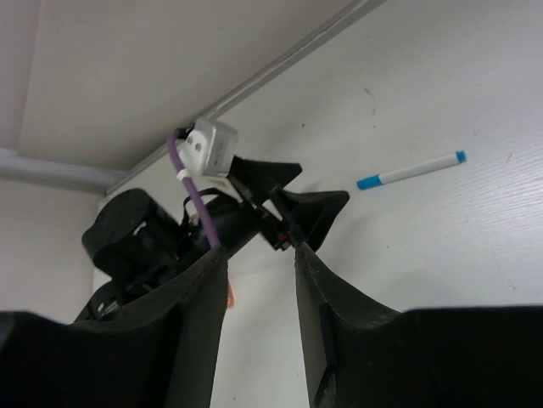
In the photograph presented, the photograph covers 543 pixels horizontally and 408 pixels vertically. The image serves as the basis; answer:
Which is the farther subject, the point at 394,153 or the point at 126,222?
the point at 394,153

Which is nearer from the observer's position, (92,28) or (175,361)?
(175,361)

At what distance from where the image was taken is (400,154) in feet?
1.31

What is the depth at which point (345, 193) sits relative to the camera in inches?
14.44

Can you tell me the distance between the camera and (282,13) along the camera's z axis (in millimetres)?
491

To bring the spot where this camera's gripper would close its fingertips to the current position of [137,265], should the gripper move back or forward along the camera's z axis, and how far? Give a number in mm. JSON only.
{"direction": "forward", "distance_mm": 145}

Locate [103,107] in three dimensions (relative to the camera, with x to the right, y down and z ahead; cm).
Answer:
(-32.8, -19.1, 64.2)

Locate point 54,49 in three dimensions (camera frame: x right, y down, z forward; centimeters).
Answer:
(-32.1, -23.0, 48.6)

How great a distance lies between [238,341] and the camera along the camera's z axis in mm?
513

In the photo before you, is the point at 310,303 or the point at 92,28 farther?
the point at 92,28

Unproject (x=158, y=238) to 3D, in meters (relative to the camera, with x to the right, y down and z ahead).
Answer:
(-0.098, 0.027, 0.285)

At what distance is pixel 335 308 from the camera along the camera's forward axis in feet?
0.25

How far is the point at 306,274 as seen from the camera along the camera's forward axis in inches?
4.18

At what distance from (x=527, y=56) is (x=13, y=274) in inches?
40.89

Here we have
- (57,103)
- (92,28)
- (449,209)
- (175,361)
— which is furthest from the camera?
(57,103)

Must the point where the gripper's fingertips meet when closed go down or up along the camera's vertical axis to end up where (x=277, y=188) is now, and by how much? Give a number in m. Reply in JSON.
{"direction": "up", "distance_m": 0.035}

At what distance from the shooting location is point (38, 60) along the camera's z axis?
504mm

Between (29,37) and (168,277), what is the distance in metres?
0.43

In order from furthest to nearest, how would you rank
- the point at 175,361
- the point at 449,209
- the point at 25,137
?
the point at 25,137
the point at 449,209
the point at 175,361

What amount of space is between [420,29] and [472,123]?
0.480 ft

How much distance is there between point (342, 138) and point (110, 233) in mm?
314

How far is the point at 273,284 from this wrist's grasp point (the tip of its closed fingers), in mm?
353

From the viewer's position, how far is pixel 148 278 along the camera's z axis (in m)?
0.30

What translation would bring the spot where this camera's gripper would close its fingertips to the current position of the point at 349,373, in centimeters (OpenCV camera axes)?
(1.8, 0.9, -9.3)

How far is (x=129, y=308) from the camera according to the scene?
0.08m

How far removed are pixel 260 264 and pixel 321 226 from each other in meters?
0.19

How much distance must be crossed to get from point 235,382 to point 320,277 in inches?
18.71
